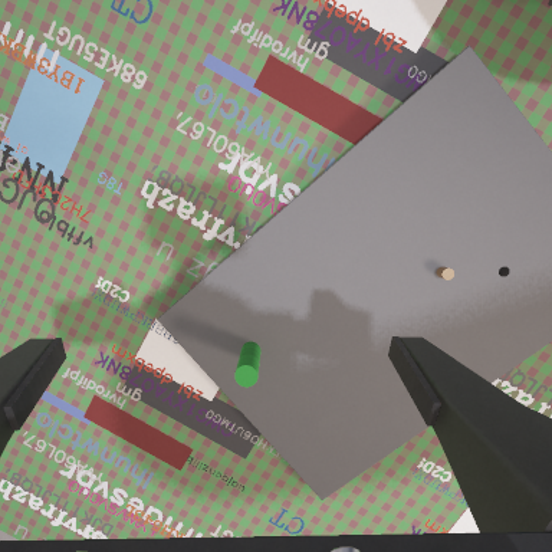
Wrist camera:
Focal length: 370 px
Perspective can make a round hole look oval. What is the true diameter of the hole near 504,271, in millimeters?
5
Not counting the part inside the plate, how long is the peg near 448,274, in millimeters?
6
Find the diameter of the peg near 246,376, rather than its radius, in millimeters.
10
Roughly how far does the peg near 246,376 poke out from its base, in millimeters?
31
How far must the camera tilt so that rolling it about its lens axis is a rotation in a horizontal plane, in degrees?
9
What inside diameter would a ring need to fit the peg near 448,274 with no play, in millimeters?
6
